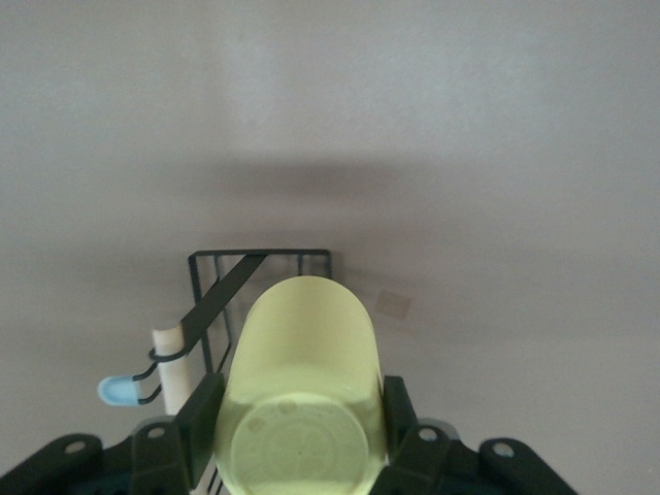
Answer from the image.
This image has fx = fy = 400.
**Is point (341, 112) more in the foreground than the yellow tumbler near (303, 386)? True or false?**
false

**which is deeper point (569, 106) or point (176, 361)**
point (569, 106)

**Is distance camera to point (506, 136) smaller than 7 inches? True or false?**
false

